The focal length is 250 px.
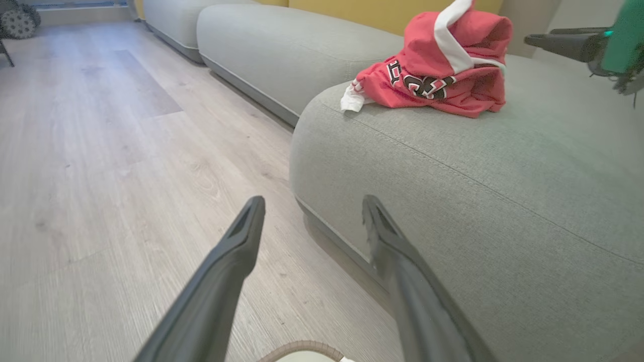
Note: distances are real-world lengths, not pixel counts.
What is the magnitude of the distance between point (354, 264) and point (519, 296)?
335 mm

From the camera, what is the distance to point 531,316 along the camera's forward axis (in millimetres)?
267

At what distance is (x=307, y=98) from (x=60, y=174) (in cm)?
77.0

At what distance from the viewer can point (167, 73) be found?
4.606 ft

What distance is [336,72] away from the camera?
2.316 ft

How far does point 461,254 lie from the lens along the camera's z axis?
0.30m

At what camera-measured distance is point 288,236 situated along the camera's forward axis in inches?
23.91

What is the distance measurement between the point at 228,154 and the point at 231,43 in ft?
1.94

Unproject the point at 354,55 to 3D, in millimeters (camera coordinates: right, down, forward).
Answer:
(103, -340, 703)

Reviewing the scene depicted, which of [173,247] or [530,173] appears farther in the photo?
[173,247]

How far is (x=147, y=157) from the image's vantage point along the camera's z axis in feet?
2.58

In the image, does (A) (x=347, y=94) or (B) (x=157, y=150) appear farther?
(B) (x=157, y=150)

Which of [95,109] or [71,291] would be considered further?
[95,109]

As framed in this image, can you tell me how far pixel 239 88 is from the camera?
119.5 cm

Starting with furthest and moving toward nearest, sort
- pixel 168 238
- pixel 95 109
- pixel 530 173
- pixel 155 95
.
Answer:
pixel 155 95
pixel 95 109
pixel 168 238
pixel 530 173

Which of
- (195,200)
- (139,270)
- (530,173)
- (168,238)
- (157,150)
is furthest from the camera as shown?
(157,150)

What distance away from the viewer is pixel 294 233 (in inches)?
24.15

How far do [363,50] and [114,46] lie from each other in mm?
1987

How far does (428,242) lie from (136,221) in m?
0.65

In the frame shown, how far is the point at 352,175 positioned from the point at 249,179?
0.45 metres

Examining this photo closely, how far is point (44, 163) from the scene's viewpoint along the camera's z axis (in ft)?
2.35

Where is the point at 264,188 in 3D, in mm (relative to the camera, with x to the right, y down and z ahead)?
(-164, 46, 732)

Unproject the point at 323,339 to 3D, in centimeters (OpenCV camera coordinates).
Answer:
(0.7, 30.3, 43.8)
